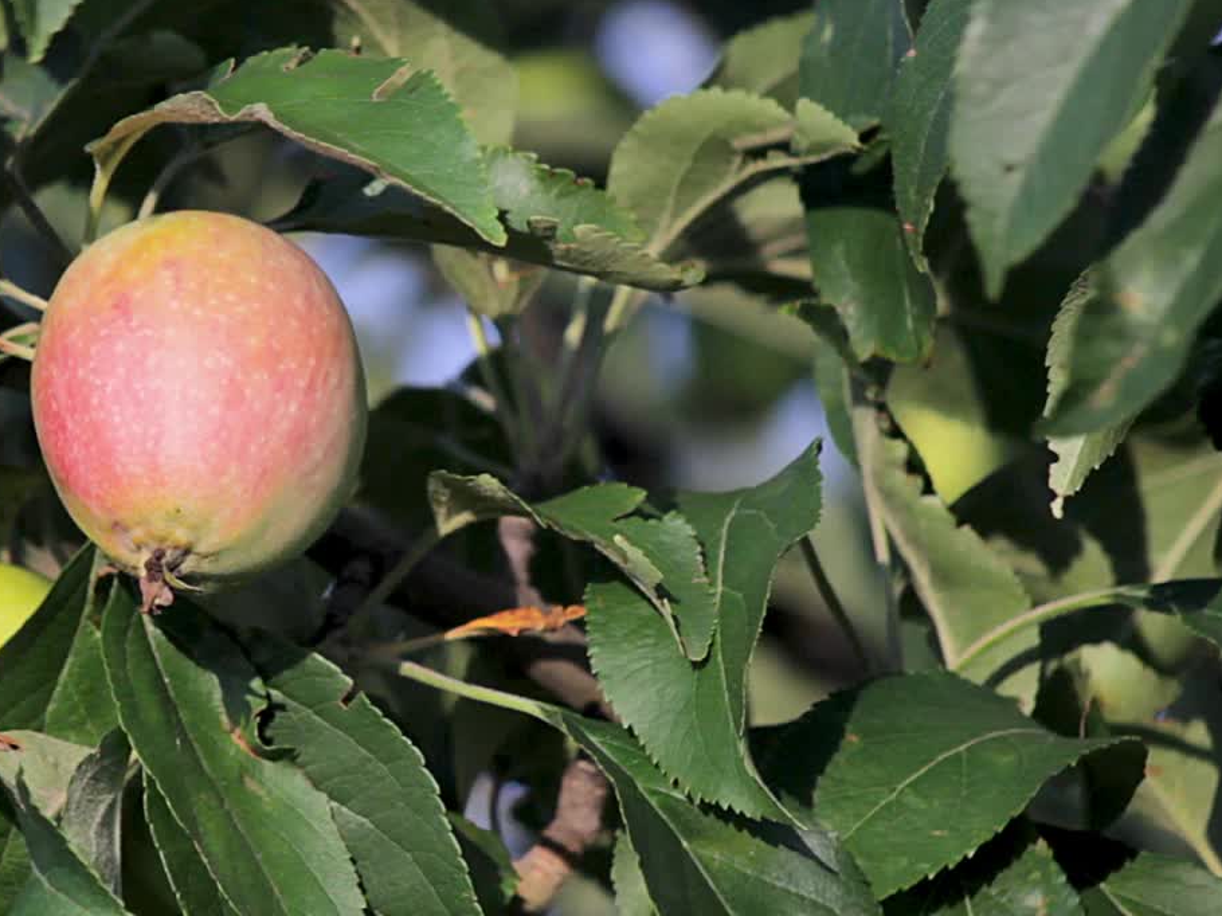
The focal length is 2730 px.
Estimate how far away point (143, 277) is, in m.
0.51
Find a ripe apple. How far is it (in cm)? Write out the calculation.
Pixel: (198, 396)
Edges: (180, 211), (214, 575)
Apparent size = sqrt((214 - 180)^2 + (575 - 211)^2) = 366 px
True size: about 6.7 cm
Depth = focal length * true size / apparent size = 2730 * 6.7 / 366 = 50.0 cm
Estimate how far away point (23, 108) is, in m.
0.60
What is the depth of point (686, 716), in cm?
50.5
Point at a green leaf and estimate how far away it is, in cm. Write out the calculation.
Pixel: (341, 124)
Edges: (121, 120), (478, 151)
Apparent size = sqrt((478 - 121)^2 + (151 - 120)^2) = 358 px
True size: about 6.5 cm
Depth = focal length * true size / apparent size = 2730 * 6.5 / 358 = 49.6 cm
